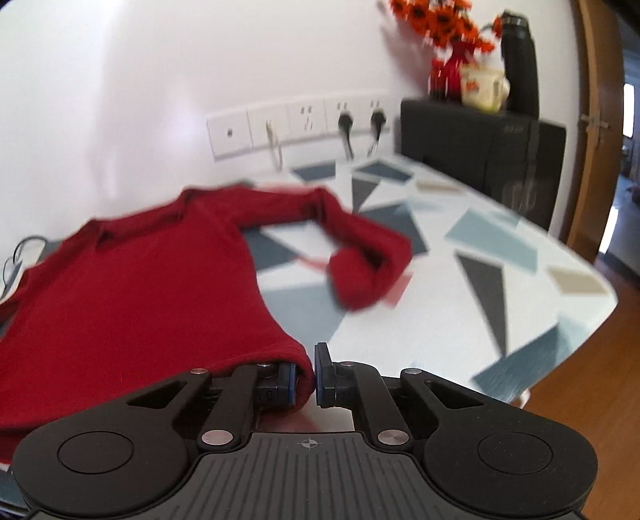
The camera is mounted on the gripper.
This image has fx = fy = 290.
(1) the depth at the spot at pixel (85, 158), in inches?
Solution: 19.4 in
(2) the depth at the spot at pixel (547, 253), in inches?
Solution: 11.5 in
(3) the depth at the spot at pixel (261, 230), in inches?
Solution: 16.3 in
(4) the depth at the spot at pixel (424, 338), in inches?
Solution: 8.9 in
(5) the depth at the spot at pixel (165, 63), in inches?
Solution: 17.6 in
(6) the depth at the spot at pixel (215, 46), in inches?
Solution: 18.0 in
